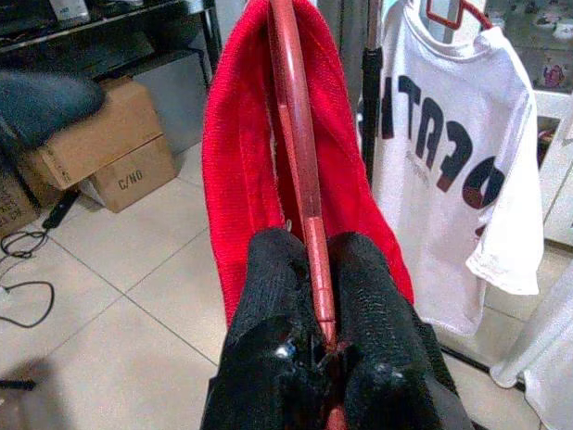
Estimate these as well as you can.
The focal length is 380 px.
* **distance from camera to point column 460, row 100:** 461 mm
* **distance from camera to point column 71, row 364:** 1004 mm
* **distance from camera to point column 512, row 56:** 375 mm
* **distance from camera to point column 19, row 391:** 965 mm
* **distance from camera to point column 43, row 40:** 1156 mm
